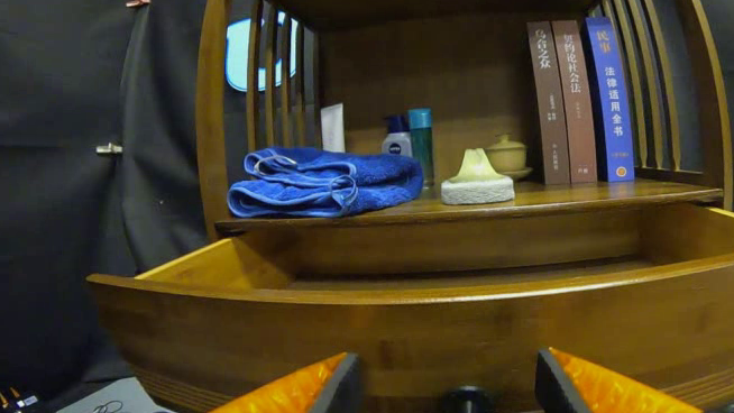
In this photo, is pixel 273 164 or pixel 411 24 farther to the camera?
pixel 411 24

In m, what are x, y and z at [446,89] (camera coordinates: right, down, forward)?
(0.136, -0.245, 0.626)

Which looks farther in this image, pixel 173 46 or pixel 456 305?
pixel 173 46

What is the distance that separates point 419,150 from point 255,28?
33.9cm

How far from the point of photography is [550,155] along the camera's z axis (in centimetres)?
44.6

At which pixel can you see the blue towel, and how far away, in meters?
[322, 182], 0.370 meters

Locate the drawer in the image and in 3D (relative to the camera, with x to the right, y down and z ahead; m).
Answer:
(462, 317), at (0.039, 0.055, 0.147)

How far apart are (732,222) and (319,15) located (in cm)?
68.6

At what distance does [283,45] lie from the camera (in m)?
0.541

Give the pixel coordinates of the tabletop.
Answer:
(575, 196)

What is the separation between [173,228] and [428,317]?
4.140ft

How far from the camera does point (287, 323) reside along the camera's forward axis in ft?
0.554

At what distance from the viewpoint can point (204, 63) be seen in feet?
1.174

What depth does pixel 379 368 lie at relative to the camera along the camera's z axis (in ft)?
0.523

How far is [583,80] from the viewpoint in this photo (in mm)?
412

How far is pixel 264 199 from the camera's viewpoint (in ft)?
1.214

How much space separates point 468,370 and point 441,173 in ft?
1.755

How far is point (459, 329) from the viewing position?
0.148m

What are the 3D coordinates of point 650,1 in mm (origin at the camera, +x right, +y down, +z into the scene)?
(341, -314, 293)
